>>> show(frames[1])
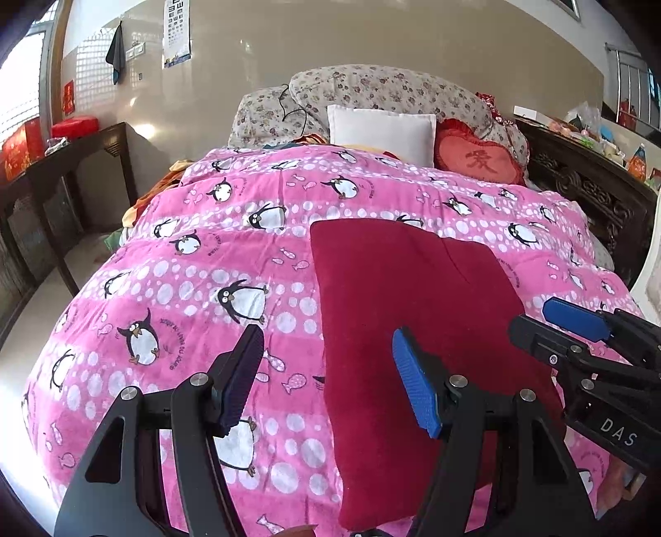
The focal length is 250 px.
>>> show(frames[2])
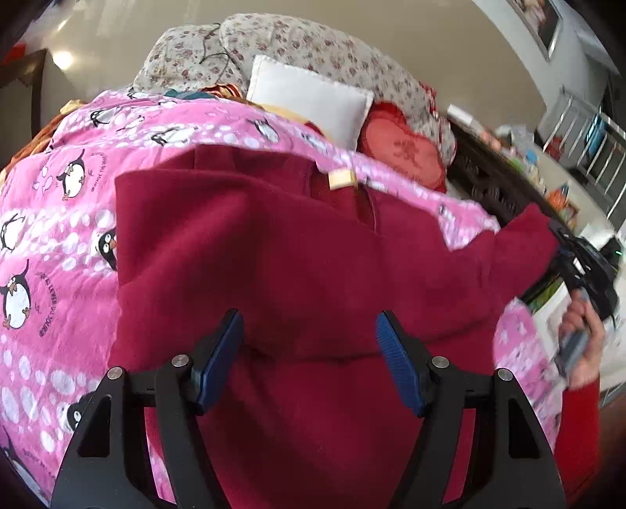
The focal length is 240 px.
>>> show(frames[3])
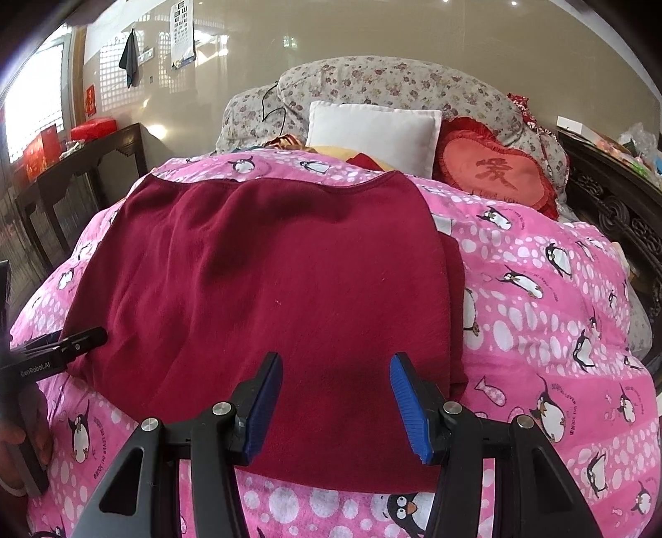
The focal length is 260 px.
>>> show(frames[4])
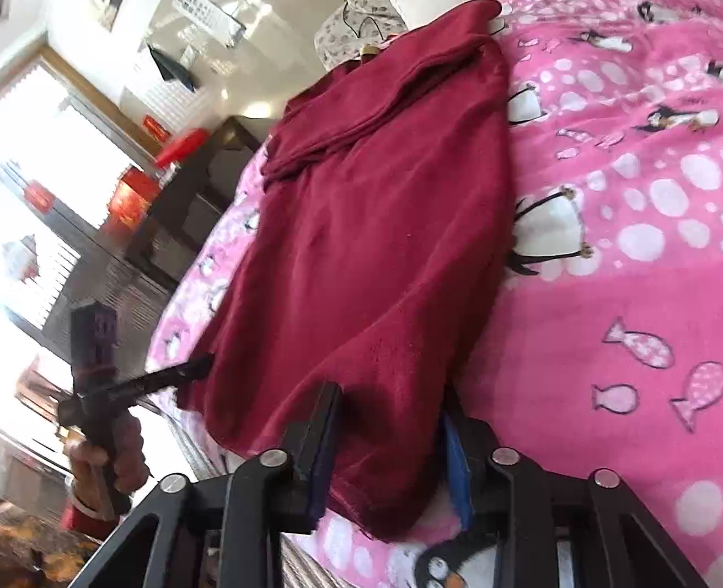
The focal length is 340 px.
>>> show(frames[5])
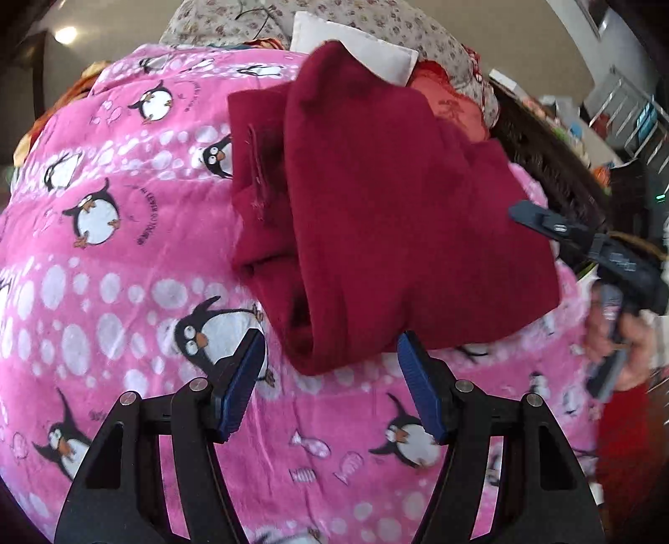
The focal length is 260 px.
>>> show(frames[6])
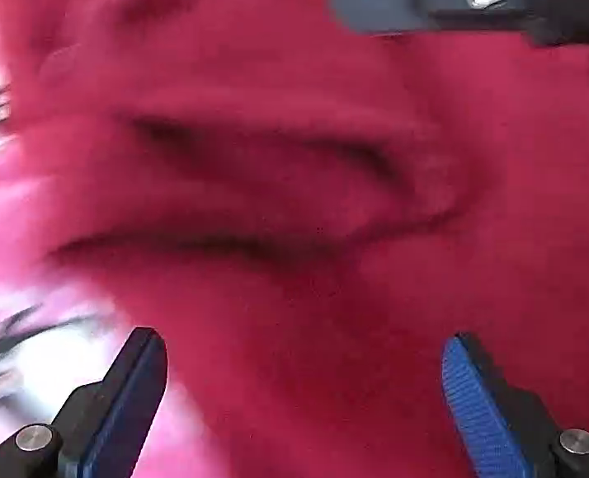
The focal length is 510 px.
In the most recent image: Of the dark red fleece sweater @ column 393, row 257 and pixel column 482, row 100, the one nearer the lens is the dark red fleece sweater @ column 393, row 257.
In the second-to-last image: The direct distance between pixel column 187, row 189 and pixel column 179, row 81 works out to 13.2cm.
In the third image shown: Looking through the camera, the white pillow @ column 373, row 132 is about 64.3cm away.
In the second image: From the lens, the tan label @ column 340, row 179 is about 23.4cm away.
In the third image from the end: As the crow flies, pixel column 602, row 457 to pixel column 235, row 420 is 20.9cm.
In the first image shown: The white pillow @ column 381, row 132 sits 77.0cm from the camera.
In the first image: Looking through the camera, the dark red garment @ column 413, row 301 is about 17.3cm away.
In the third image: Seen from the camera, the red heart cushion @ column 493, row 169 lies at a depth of 58.7cm.
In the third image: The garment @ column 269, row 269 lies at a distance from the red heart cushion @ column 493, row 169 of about 70.6cm.
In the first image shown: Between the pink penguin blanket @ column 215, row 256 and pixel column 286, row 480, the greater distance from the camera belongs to the pink penguin blanket @ column 215, row 256.
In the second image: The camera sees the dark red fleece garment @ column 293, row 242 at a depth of 17.3cm.
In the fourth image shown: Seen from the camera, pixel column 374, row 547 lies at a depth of 9.3cm.
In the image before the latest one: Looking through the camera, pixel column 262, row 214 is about 13.4cm away.
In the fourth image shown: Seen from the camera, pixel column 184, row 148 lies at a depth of 184.1cm.
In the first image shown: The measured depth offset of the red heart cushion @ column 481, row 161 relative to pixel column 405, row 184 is 39.3cm.
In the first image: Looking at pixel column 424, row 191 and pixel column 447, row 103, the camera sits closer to pixel column 424, row 191.
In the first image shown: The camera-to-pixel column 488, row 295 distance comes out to 17.6cm.
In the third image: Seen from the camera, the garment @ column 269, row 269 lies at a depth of 19.1cm.
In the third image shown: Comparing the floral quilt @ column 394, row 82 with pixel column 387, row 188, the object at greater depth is the floral quilt @ column 394, row 82.
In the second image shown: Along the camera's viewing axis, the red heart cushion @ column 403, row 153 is 74.3cm out.
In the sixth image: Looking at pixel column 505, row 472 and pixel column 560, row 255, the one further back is pixel column 560, row 255.
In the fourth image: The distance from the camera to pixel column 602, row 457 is 6.9cm.
